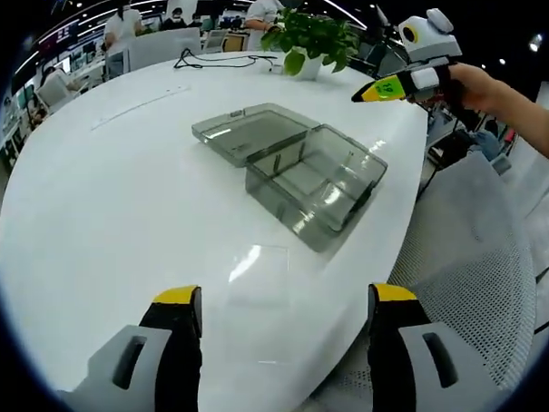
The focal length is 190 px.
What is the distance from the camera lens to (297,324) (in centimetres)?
14.0

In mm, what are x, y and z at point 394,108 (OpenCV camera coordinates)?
(553, -454, 677)

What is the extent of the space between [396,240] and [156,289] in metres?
0.277

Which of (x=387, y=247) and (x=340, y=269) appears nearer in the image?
(x=340, y=269)

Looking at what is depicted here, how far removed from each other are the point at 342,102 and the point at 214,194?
0.512 meters

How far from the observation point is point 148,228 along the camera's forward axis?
16.8 cm

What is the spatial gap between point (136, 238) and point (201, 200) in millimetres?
86

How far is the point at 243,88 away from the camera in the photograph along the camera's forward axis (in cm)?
43.5

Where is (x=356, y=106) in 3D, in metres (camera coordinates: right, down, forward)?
(0.258, -0.318, 0.511)

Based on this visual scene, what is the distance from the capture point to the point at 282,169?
0.249 meters

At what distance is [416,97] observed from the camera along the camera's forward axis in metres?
0.151

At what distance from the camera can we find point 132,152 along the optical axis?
0.756 feet

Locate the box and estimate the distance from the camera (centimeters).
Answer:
(319, 177), 25.6 centimeters

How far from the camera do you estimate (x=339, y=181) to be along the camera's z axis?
0.259m

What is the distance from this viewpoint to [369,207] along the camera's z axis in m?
0.240

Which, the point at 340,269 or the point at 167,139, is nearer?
the point at 340,269

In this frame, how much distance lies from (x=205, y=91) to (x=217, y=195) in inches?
13.80

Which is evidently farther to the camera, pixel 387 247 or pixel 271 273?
pixel 387 247
